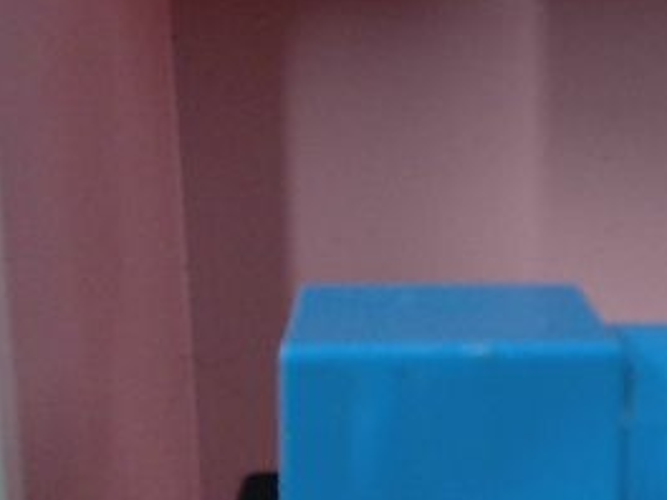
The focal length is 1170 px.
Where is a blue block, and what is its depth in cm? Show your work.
Location: (450, 417)
Edges: (281, 493), (620, 493)
Span in the image = 620 - 281 = 339 px
Real span ≈ 3.7 cm
Depth = focal length · real span / span in the image = 1170 · 3.7 / 339 = 12.8 cm
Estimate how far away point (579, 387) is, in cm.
12.6
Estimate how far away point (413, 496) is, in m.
0.126
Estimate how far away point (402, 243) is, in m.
0.283
